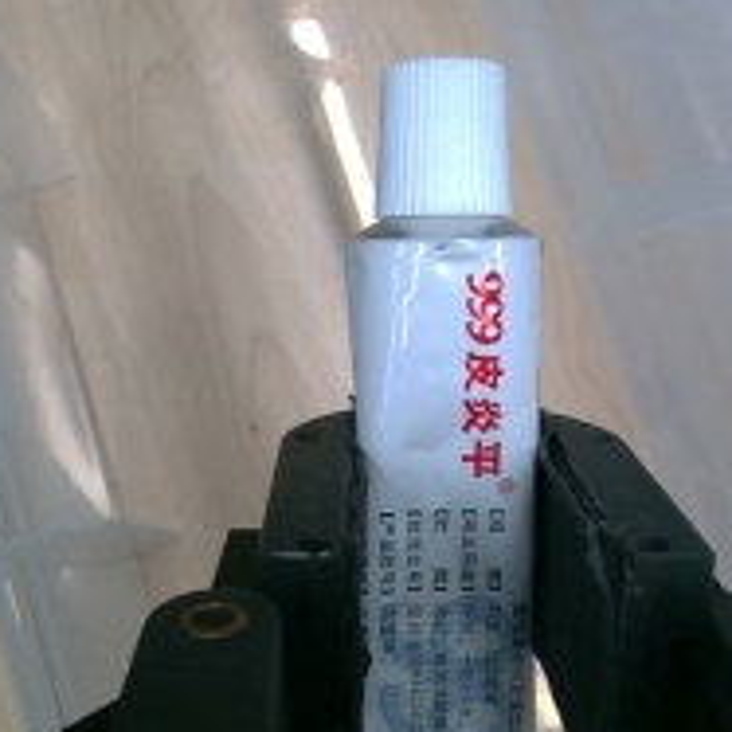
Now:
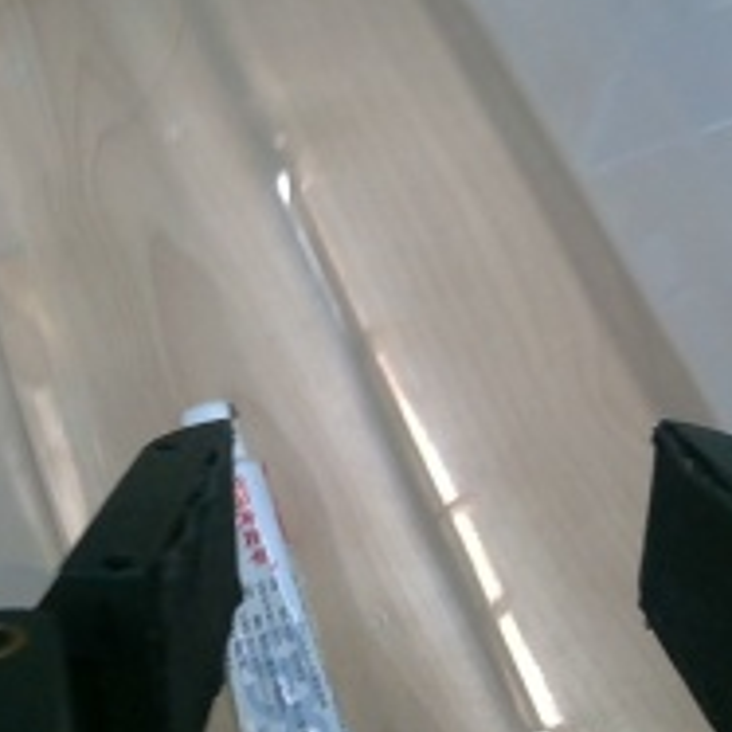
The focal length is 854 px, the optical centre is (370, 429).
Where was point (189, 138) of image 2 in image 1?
[230, 81]
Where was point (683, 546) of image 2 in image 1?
on the gripper
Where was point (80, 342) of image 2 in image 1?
[125, 274]
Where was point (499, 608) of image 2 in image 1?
hidden
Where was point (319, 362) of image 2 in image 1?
[335, 311]
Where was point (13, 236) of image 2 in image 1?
[65, 166]
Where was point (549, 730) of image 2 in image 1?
hidden
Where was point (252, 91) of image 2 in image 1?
[291, 37]
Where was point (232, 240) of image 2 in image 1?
[265, 188]
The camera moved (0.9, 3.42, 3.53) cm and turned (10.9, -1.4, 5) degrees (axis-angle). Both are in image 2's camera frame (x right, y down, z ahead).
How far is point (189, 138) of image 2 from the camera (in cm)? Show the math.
Same point in image 1: (230, 81)
Lens distortion: small
With the camera's turn undone = (230, 81) rotated by (-10.9, 1.4, -5) degrees = (237, 271)
Shift in y = 271 − 138 = 133 px
Pixels from centre = 271 − 429 = -158 px
Depth = (focal length × move down − pixels from centre × move ahead) / shift = (854 × 3.42 − (-158) × 3.53) / 133 = (2920.68 − (-557.74)) / 133 = 3478.42 / 133 = 26.2 cm
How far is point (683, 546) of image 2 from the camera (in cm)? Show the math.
Same point in image 1: it moves with the camera, so can't triangulate
Depth ≈ 9.1 cm
